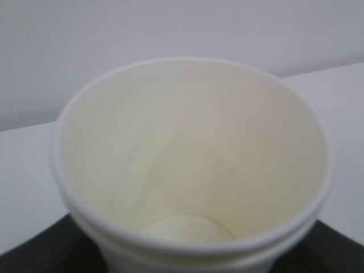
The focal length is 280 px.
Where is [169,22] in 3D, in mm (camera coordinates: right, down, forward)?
(-14, -116, 311)

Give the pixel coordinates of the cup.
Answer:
(193, 159)

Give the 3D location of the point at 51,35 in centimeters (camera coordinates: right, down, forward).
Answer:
(-12.7, -9.0, 27.7)

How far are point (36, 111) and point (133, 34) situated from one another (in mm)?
138

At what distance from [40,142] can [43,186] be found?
6.2 cm

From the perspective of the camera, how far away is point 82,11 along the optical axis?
0.274 meters

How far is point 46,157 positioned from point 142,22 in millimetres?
167

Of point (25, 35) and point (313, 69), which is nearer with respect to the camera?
point (25, 35)

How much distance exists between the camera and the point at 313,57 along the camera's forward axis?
16.55 inches

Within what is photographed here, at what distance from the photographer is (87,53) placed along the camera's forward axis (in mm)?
298

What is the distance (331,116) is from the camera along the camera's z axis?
12.09 inches

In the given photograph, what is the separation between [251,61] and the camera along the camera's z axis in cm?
38.3

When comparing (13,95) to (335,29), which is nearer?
(13,95)

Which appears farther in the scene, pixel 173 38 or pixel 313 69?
pixel 313 69

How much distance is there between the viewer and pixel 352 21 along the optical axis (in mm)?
407

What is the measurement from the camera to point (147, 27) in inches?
12.04

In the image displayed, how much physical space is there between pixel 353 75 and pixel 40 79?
0.404 m

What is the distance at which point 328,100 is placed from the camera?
336 mm
